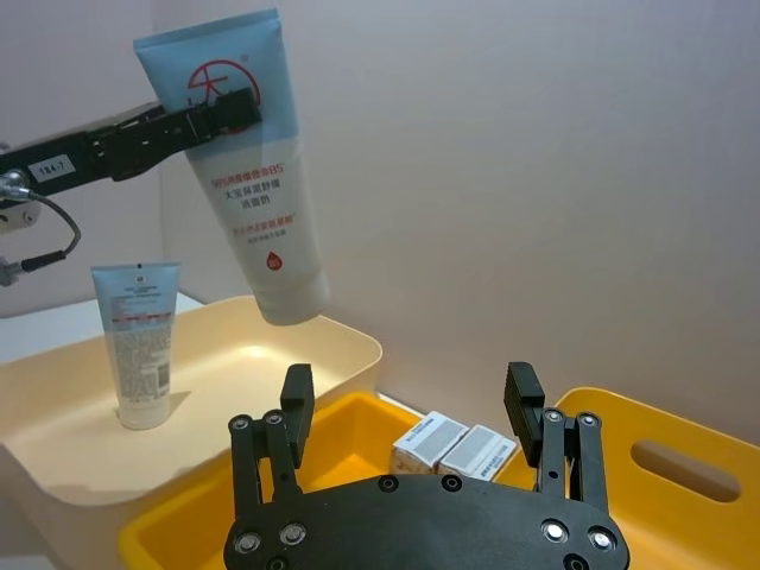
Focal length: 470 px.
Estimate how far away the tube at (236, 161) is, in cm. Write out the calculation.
Real size: about 17.3 cm
Edges: (205, 24), (273, 324)
Apparent size = sqrt((273 - 205)^2 + (324 - 24)^2) = 308 px
Distance = focal length * real size / apparent size = 470 * 17.3 / 308 = 26.4 cm
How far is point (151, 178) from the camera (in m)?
0.79
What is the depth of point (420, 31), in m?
0.47
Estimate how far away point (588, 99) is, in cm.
39.2
